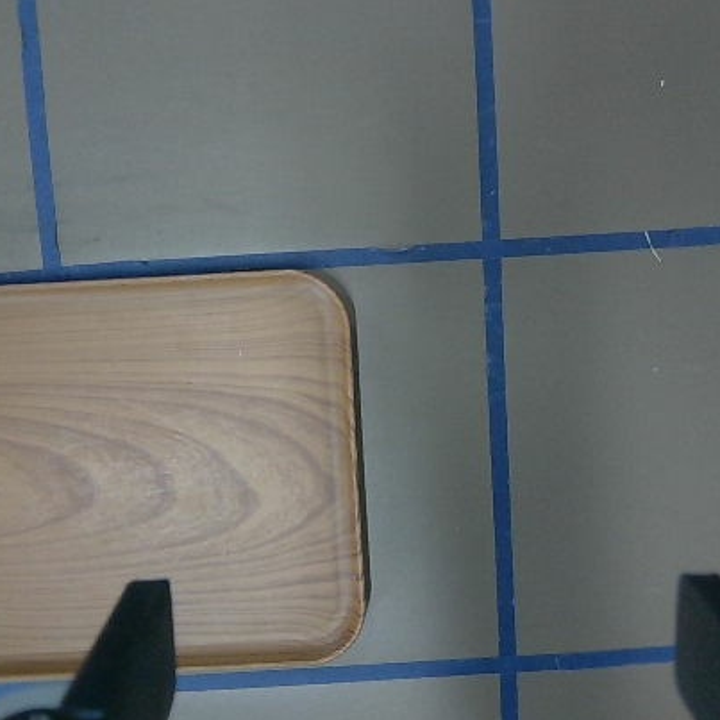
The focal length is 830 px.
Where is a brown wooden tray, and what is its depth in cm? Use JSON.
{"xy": [18, 451], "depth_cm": 46.7}
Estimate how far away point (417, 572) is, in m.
0.476
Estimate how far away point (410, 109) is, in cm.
45.2
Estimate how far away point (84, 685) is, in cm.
11.4
